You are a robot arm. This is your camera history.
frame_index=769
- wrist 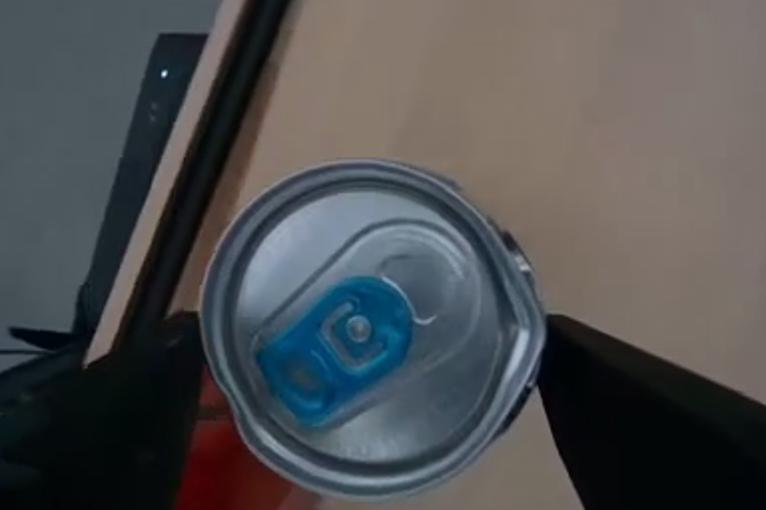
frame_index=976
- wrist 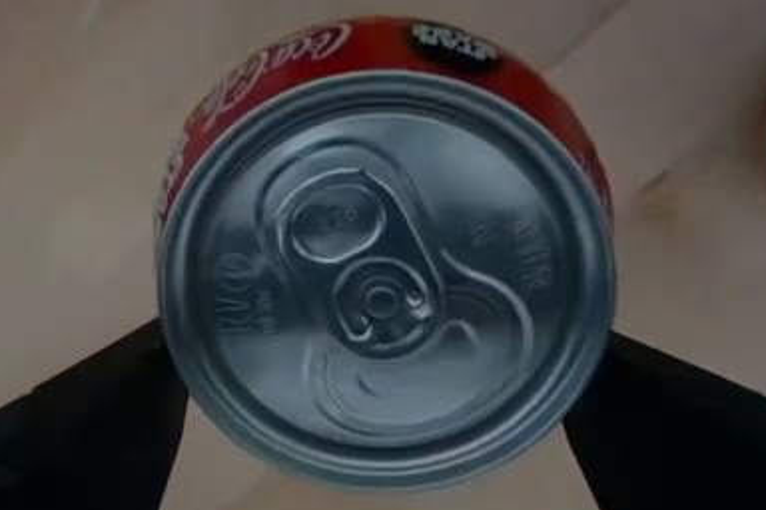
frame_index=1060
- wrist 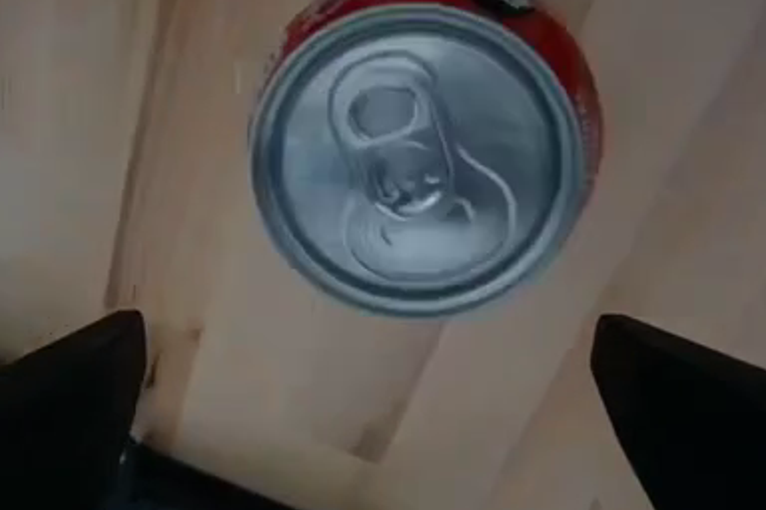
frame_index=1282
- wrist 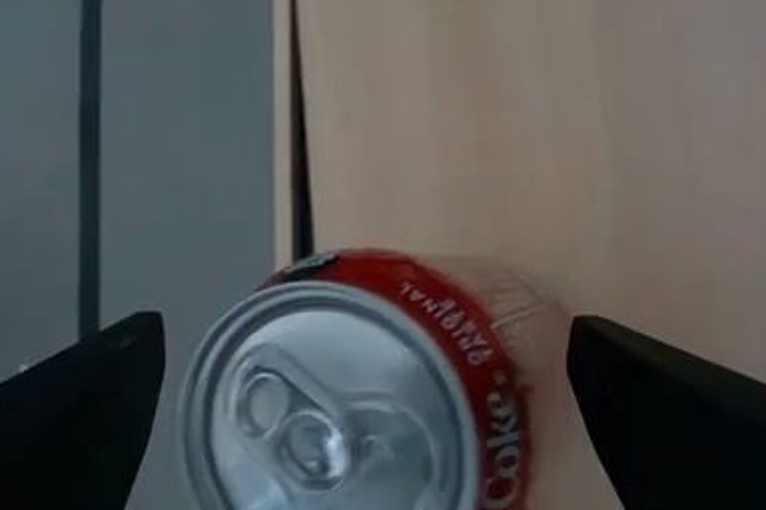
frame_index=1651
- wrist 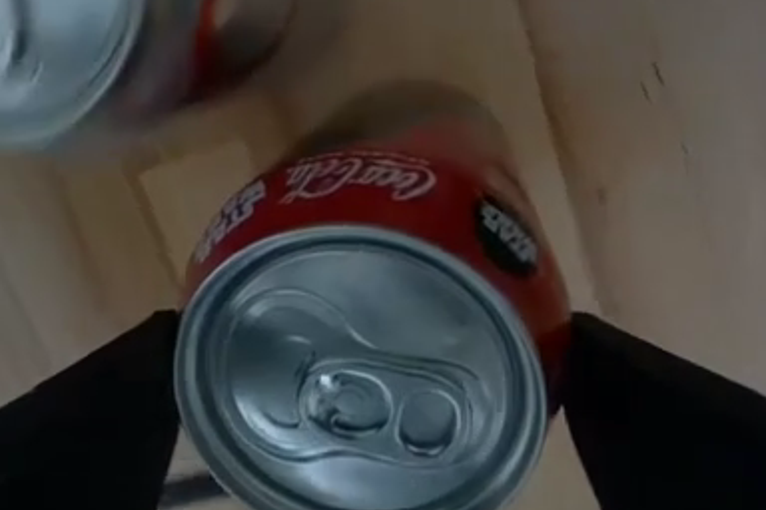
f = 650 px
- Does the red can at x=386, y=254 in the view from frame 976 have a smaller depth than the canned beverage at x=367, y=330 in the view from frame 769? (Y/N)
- Y.
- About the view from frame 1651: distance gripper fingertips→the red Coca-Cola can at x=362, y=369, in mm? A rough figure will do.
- 20 mm.
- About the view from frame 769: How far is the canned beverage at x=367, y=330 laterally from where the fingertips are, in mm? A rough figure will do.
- 2 mm to the left.
